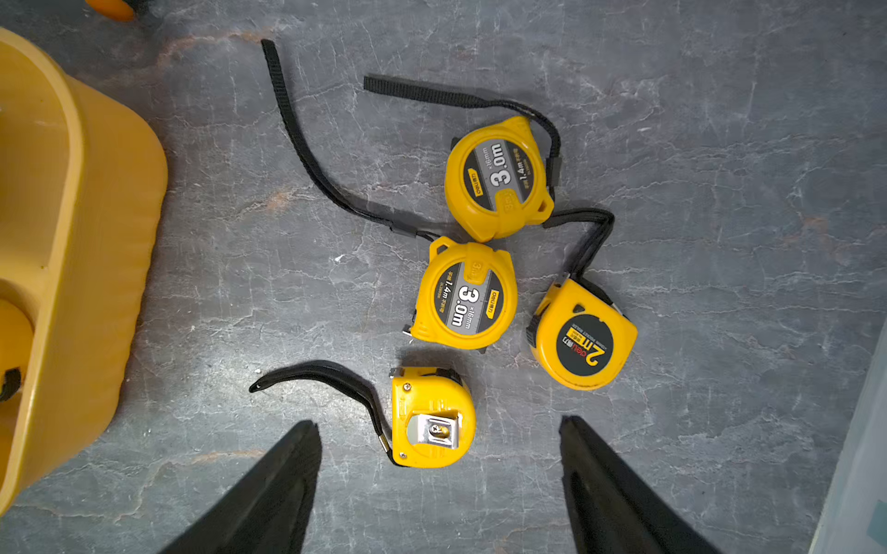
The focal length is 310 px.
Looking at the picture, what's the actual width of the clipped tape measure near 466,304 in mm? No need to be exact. 58 millimeters
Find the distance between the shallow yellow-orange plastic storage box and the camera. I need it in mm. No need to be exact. 148 millimeters
